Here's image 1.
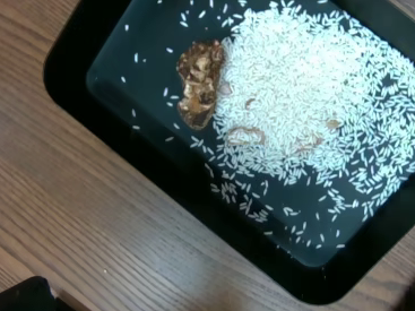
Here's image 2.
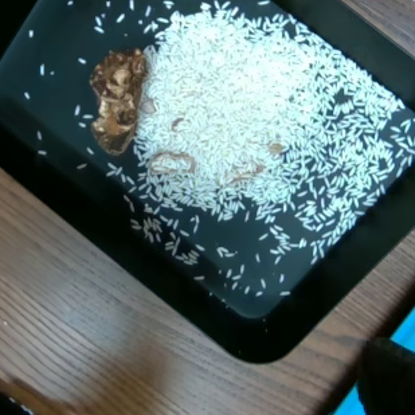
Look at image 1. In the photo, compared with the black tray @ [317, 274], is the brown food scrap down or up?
Up.

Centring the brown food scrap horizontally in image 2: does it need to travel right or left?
Right.

